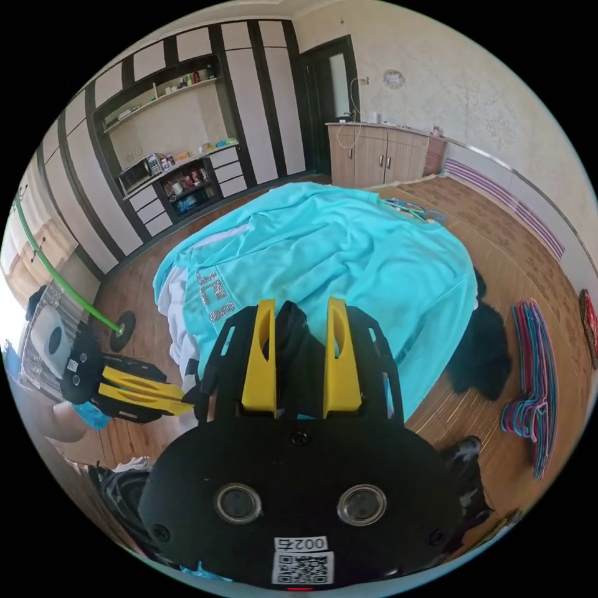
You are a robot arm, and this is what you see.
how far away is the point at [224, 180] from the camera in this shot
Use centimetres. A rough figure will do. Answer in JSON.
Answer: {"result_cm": 201}
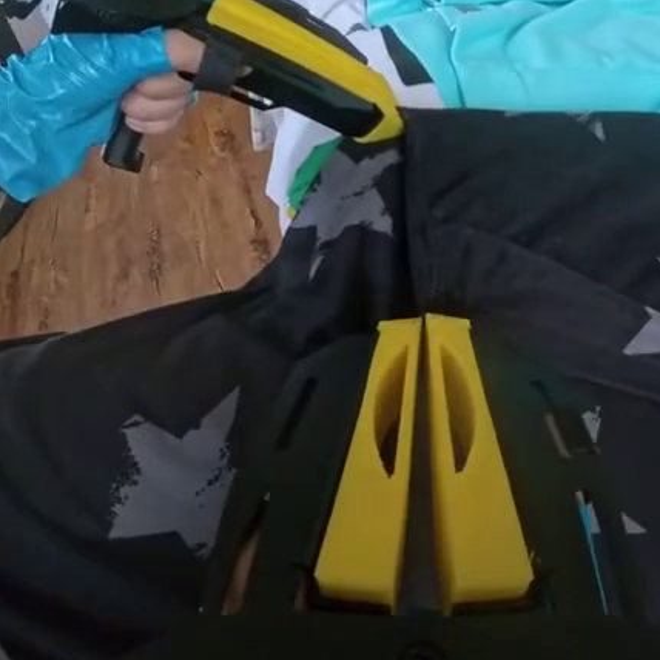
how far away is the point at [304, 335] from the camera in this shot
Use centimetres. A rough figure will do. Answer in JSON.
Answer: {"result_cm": 24}
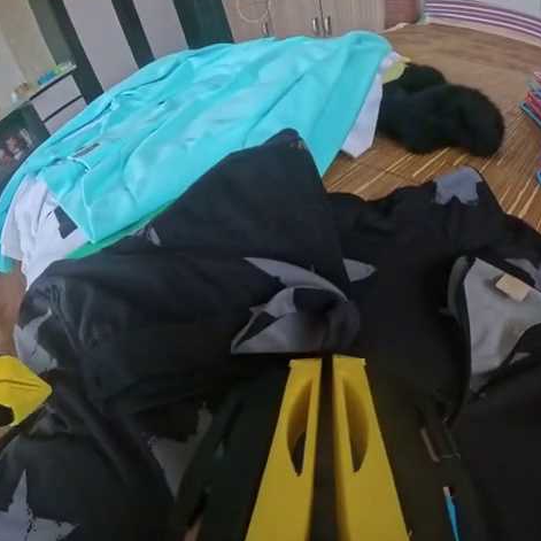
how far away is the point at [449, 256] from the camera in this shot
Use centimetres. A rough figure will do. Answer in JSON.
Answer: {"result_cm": 23}
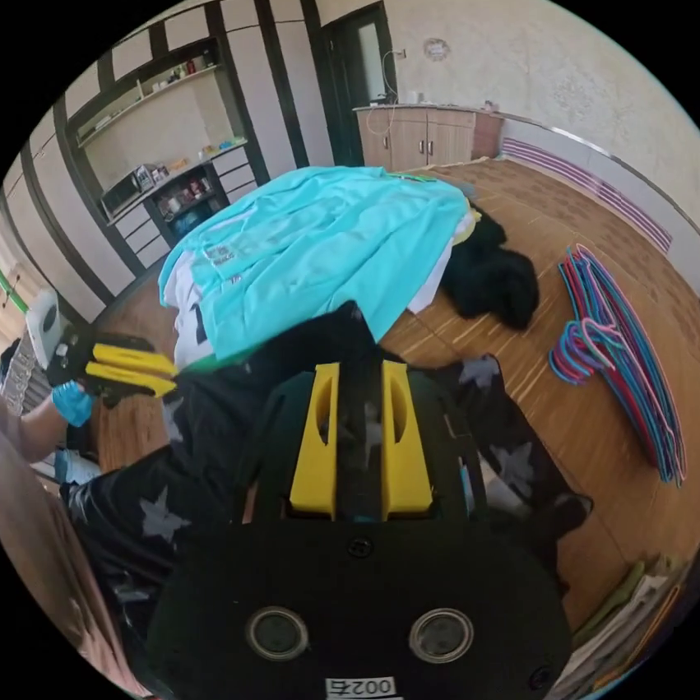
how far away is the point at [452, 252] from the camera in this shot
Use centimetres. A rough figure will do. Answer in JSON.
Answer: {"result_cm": 36}
